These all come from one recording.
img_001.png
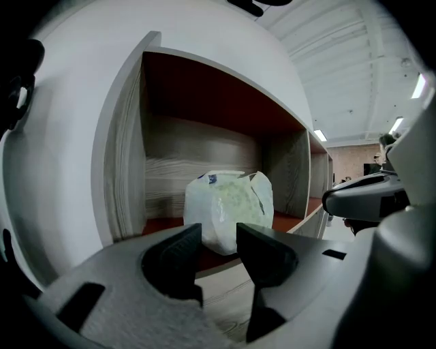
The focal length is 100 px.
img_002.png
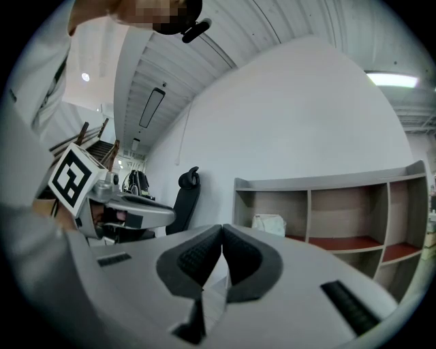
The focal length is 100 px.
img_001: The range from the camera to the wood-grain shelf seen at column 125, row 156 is 3 inches.
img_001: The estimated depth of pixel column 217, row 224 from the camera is 4 inches.
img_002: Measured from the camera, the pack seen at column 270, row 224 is 14 inches away.
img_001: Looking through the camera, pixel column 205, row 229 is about 4 inches away.
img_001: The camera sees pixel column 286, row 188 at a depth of 9 inches.
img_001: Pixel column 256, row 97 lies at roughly 5 inches from the camera.
